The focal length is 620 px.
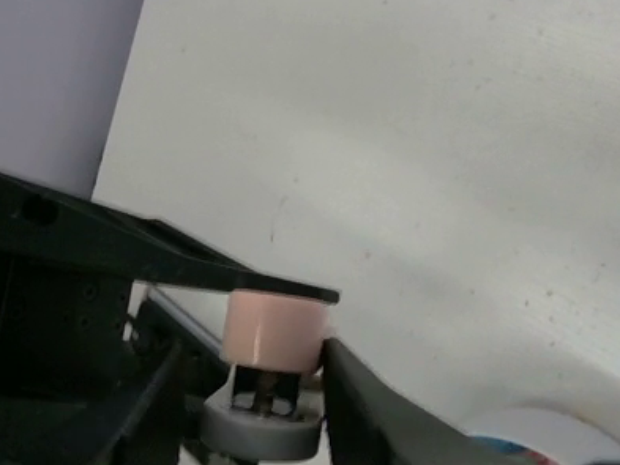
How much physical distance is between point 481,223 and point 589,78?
0.359ft

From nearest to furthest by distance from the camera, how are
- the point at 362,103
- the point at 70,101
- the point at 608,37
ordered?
the point at 608,37 → the point at 362,103 → the point at 70,101

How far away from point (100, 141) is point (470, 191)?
1.563 feet

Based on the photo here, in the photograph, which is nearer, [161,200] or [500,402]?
[500,402]

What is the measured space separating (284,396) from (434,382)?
0.341m

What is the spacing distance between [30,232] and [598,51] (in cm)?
35.7

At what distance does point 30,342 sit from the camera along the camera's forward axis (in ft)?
0.581

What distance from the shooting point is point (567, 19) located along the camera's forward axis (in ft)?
1.312

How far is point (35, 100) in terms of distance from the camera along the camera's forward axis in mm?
650

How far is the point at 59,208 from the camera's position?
155mm

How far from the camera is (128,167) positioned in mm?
661

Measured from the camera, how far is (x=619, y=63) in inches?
15.06

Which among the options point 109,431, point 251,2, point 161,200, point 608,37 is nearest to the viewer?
point 109,431

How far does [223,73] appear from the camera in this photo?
0.574 m

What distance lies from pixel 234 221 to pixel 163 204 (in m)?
0.101

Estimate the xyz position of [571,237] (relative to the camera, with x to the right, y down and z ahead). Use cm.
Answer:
(16.2, 0.3, 39.9)

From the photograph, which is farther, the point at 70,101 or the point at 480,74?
the point at 70,101

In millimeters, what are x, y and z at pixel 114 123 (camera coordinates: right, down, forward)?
(-216, -120, 673)

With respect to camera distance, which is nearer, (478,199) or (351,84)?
(478,199)

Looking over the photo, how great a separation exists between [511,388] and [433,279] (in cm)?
9.0

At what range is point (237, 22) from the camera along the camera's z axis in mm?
564

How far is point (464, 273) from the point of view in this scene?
0.439m

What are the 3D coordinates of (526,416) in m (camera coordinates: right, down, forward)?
(0.125, 0.108, 0.366)
